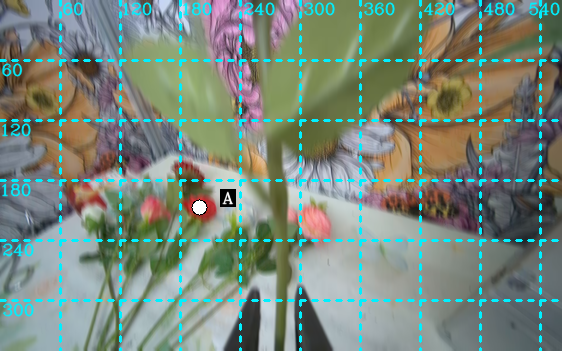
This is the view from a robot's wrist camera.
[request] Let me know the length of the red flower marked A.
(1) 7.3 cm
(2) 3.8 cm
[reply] (1)
